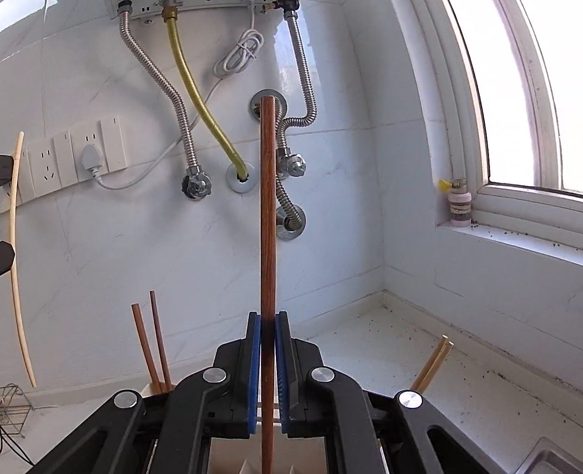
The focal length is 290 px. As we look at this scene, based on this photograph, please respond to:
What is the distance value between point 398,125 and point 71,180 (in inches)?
22.42

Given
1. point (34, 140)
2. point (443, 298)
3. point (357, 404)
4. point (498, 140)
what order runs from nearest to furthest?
1. point (357, 404)
2. point (34, 140)
3. point (498, 140)
4. point (443, 298)

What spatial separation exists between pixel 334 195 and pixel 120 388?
22.28 inches

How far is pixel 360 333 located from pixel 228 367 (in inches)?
20.52

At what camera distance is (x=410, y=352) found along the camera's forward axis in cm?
46.4

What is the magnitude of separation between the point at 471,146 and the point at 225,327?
1.836ft

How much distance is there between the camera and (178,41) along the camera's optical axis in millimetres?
332

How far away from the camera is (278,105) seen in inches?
16.35

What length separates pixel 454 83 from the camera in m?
0.396

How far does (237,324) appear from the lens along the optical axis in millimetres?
509

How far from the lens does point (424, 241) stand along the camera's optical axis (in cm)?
50.0

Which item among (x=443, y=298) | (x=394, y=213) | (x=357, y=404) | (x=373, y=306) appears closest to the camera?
(x=357, y=404)

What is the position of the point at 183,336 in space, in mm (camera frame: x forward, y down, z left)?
(470, 181, 195)

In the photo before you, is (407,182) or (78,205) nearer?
(78,205)

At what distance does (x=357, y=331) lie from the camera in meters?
0.564

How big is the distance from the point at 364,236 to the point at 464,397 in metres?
0.375

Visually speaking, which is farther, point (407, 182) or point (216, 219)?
point (407, 182)

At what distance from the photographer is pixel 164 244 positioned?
1.411ft

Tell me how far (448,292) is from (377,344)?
17.0cm

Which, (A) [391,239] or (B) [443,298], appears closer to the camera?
(B) [443,298]

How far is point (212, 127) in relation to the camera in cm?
38.6

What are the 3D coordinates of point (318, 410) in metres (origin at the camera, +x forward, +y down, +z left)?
(0.069, 0.048, -0.009)

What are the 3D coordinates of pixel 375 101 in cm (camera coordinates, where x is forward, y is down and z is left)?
(51.1, -27.2, -17.3)
